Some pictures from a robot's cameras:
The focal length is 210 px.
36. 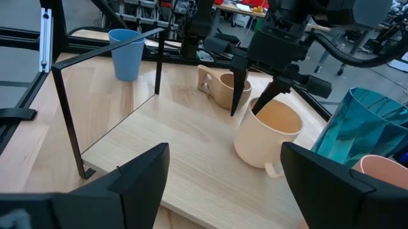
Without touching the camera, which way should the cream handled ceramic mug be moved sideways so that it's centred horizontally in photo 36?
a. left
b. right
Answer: a
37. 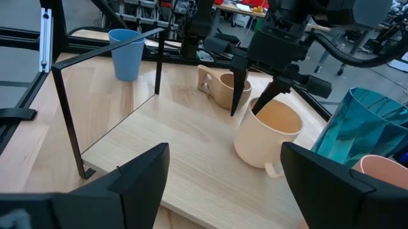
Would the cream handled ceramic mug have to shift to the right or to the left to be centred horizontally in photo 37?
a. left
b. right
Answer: a
